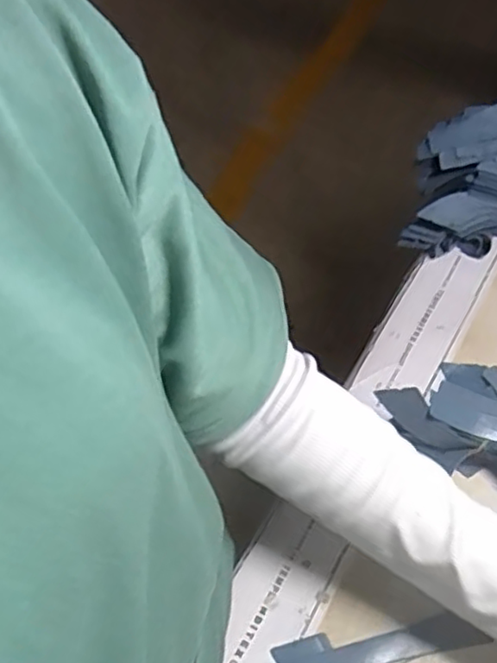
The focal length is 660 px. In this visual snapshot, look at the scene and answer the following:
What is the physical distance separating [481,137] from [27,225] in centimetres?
52.1

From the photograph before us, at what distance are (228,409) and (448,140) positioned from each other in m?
0.432

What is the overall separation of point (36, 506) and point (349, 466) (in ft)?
0.654

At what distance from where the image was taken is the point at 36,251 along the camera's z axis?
21.6 centimetres

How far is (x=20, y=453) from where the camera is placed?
0.192m

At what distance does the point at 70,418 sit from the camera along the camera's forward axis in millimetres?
204

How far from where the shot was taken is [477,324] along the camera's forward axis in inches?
22.00

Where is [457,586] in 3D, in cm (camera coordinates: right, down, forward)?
(11.5, 14.0, 34.6)

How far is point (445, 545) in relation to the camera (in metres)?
0.344

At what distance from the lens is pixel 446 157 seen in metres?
0.649

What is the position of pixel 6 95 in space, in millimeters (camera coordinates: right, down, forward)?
(-69, -68, 207)

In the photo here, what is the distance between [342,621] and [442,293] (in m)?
0.297

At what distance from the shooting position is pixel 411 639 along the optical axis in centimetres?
41.8

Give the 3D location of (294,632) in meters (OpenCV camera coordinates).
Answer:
(0.032, 0.200, 0.432)

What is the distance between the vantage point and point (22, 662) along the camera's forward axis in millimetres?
197

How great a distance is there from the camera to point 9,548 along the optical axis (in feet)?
0.626
